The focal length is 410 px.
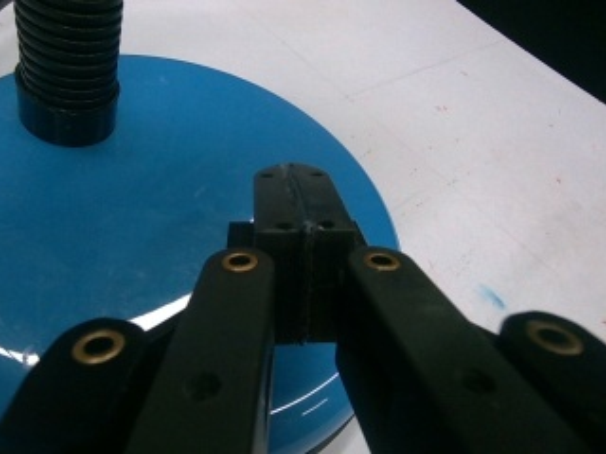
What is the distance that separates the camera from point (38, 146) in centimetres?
10.3

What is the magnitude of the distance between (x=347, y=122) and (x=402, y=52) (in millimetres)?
111

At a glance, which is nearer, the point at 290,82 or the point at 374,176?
the point at 374,176

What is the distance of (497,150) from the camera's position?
0.243 meters

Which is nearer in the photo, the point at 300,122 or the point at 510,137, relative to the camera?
the point at 300,122

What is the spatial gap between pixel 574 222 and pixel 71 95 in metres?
0.237

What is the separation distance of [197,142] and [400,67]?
0.187m

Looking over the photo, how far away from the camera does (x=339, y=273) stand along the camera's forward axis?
79mm

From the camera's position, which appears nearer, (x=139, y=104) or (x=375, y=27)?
(x=139, y=104)

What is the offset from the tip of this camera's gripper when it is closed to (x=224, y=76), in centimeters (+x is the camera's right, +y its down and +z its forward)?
(-2.4, -5.1, 4.2)

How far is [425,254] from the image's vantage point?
0.169 metres

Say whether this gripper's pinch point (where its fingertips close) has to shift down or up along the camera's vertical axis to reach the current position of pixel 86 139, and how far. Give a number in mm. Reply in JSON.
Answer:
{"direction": "up", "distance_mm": 20}

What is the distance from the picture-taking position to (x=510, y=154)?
0.247 meters

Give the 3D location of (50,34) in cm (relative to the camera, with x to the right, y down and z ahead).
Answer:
(-5.6, -4.3, 8.6)

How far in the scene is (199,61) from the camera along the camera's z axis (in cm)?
19.4

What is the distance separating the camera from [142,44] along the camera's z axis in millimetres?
185

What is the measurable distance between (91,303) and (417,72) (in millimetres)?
250

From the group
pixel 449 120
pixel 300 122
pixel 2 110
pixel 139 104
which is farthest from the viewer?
pixel 449 120

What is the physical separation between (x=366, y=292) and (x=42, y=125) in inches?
3.64

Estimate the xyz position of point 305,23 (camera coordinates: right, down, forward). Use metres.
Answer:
(0.001, -0.129, 0.260)

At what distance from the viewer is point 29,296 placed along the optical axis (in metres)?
0.081

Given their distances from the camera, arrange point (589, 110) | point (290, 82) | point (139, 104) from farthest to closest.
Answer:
point (589, 110) → point (290, 82) → point (139, 104)

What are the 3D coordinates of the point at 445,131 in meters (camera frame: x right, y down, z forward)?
(0.079, -0.053, 0.236)

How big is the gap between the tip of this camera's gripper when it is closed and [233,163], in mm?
28

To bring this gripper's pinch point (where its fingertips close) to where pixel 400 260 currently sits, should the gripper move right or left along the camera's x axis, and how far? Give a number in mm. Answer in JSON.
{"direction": "right", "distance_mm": 22}

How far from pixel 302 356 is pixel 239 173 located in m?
0.057

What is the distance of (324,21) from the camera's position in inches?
10.67
